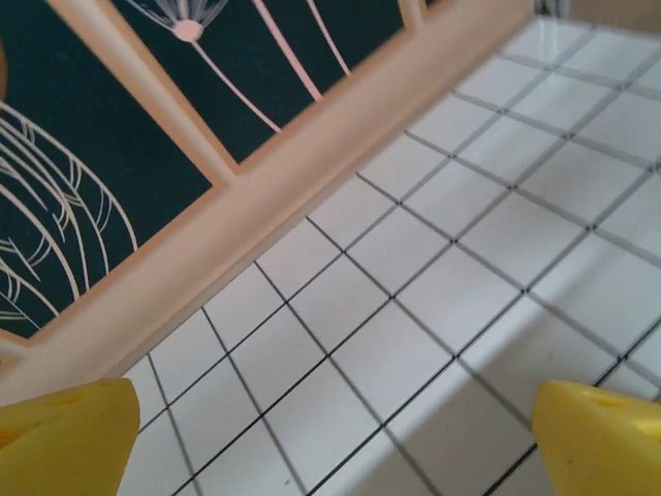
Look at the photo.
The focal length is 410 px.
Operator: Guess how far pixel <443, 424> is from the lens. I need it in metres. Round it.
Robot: 0.38 metres
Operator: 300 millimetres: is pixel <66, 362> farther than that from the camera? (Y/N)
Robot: Y
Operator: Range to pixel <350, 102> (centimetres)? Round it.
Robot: 59 centimetres
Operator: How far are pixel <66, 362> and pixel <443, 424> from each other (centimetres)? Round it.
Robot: 51 centimetres
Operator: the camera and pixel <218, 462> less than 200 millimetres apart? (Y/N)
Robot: N
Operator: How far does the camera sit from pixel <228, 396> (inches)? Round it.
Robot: 19 inches
